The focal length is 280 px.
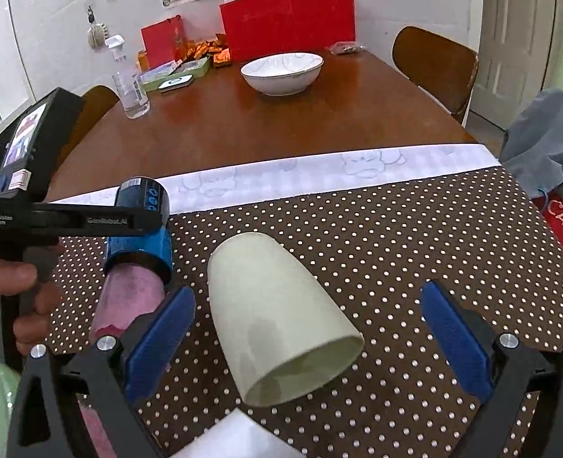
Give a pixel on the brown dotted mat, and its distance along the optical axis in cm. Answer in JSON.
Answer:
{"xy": [419, 241], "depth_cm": 23.9}

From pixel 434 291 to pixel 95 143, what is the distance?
693mm

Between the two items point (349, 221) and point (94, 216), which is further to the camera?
point (349, 221)

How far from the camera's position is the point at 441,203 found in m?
0.263

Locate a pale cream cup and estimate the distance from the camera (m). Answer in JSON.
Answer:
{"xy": [280, 319], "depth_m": 0.136}

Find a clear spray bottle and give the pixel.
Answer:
(129,82)

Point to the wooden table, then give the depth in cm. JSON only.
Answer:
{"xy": [283, 128], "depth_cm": 41.4}

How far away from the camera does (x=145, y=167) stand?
0.402m

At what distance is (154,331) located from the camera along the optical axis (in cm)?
8.5

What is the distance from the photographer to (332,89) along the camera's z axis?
1.645 ft

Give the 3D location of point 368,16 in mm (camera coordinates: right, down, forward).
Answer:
(313, -795, 796)

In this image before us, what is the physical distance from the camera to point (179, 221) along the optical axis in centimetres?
30.6

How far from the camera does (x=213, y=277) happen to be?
182 millimetres

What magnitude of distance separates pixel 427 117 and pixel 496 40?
73.94 inches

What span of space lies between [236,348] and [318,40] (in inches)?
34.28

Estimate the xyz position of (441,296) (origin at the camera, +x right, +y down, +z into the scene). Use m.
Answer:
(0.059, 0.027, 0.091)

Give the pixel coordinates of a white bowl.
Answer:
(282, 71)

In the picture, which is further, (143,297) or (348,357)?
(143,297)

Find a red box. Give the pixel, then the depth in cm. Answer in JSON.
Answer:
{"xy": [287, 14], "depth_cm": 64.9}

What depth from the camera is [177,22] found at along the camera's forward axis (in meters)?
0.741

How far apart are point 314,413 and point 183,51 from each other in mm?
1047

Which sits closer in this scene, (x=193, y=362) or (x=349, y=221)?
(x=193, y=362)

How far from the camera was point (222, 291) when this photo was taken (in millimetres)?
168
